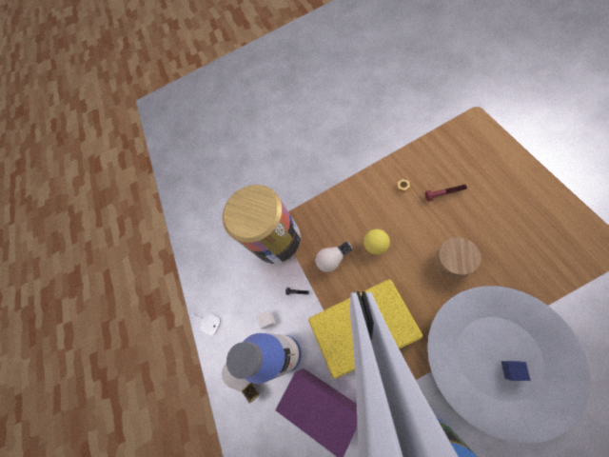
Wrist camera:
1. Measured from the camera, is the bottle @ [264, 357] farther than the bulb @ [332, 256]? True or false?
false
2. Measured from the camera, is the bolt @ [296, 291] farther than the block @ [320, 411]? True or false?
true
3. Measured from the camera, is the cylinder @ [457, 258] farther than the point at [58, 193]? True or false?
false
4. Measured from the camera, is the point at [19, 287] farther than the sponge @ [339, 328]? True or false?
true
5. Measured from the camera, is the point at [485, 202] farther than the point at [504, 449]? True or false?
true
